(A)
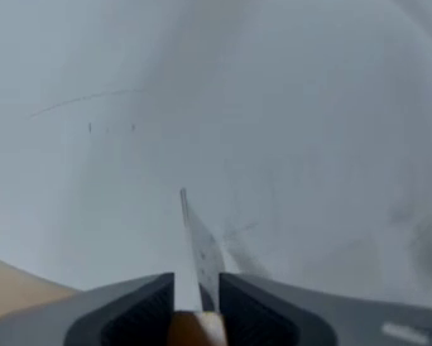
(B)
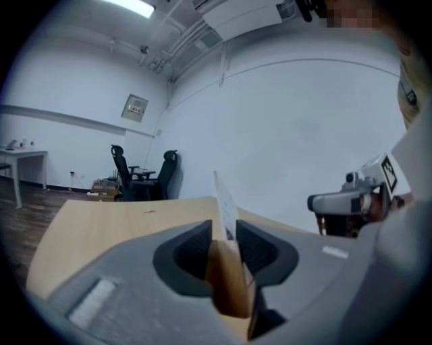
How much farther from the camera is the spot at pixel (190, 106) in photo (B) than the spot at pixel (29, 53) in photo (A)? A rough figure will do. 1.12 m
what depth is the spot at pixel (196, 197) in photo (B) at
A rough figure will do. 1.07 m
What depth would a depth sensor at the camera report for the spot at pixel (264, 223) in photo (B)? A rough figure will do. 0.54 m
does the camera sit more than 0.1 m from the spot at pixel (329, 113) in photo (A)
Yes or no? Yes
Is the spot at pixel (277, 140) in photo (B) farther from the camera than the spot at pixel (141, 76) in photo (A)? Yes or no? Yes
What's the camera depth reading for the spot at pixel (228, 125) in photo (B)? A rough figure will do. 0.90 m
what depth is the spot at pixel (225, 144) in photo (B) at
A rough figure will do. 0.90 m
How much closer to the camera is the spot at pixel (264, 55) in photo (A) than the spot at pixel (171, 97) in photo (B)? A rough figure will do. 1.83 m
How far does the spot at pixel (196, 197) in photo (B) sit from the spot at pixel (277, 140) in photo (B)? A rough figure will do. 0.93 m
